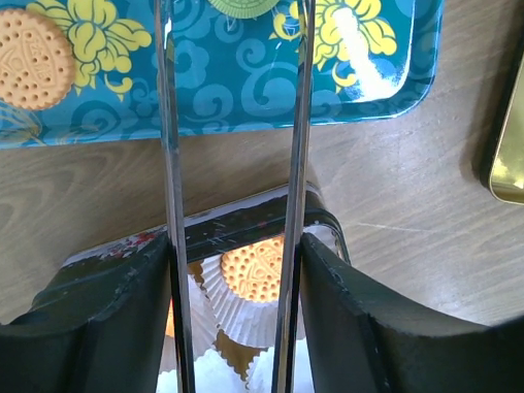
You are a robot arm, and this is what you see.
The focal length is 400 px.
Operator: If the arm reached for the image centre instead of the round orange cookie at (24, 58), which way would it be off from the round orange cookie, right or left?
Robot: right
Operator: From the middle of the image, which direction, right or left, should a sideways sweep go so that it reaches the border having never met the round orange cookie?
Robot: right
Operator: Where should a robot be, right or left of the teal tray at (374, 58), to pull it away from the side edge of the picture it's nearest?
Robot: left
Operator: If the gold tin at (523, 171) were knocked straight sideways toward the farther of the photo's left and right edges, which edge would it head for, right or left?
Robot: left
